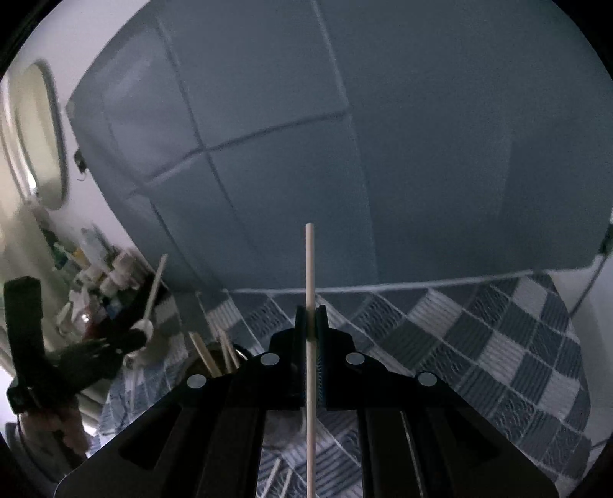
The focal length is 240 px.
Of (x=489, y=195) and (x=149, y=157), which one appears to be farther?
(x=149, y=157)

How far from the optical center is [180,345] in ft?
1.464

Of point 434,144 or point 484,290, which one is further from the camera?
point 484,290

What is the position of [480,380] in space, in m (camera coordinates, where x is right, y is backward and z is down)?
(0.256, -0.238, 0.184)

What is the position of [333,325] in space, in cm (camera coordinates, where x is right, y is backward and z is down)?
(4.9, -39.7, 12.2)

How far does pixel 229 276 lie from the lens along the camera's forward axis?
1.632ft

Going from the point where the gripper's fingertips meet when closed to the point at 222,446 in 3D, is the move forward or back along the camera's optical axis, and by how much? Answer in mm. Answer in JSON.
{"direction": "back", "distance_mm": 85}

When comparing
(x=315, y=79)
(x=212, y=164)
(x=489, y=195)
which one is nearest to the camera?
(x=315, y=79)

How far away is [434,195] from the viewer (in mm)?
278

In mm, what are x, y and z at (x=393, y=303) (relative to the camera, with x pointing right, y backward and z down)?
(156, -393, 86)

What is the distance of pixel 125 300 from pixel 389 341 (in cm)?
66.6

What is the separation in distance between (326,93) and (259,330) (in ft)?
1.336

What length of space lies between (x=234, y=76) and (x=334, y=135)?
0.150 meters

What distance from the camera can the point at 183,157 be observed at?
0.314m

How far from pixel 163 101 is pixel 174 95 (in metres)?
0.024

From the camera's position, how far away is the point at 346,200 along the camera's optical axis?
1.034 feet

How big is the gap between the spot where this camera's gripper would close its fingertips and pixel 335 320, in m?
0.290

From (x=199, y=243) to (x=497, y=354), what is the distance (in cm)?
57.8

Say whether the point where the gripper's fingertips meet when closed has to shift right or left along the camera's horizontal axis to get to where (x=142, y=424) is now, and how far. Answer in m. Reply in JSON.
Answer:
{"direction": "left", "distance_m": 0.049}

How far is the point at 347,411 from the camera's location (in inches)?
10.90

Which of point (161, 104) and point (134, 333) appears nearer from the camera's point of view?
point (134, 333)

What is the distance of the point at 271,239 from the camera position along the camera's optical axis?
396 mm

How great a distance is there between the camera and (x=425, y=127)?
222 mm

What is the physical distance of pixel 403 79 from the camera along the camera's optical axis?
191mm

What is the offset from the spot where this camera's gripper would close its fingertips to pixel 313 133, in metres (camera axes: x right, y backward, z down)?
(0.009, -0.131, -0.185)

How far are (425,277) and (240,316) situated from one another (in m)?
0.372

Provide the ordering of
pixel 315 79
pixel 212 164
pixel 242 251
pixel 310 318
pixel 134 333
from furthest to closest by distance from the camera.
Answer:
pixel 242 251
pixel 212 164
pixel 315 79
pixel 134 333
pixel 310 318
